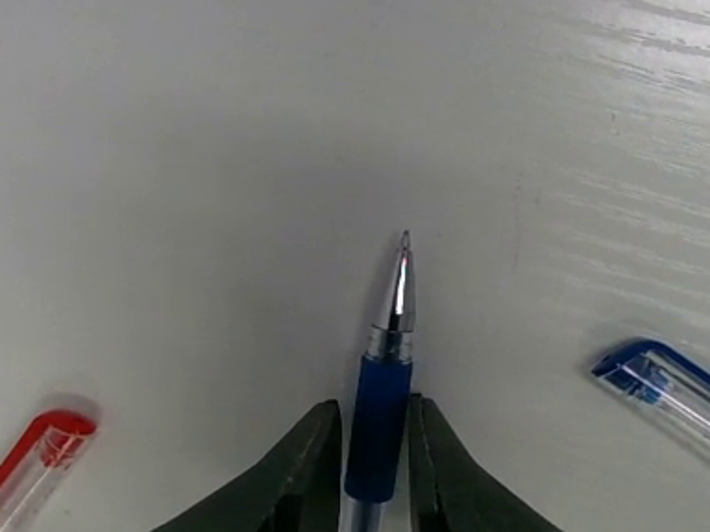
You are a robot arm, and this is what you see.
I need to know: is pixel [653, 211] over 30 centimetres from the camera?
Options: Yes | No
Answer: No
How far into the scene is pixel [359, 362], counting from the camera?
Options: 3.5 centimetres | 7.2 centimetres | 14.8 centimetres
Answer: 14.8 centimetres
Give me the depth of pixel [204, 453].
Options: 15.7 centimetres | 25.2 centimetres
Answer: 15.7 centimetres
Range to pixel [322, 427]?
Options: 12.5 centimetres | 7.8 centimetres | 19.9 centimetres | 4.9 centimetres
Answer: 12.5 centimetres
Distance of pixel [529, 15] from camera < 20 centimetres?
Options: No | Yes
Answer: Yes
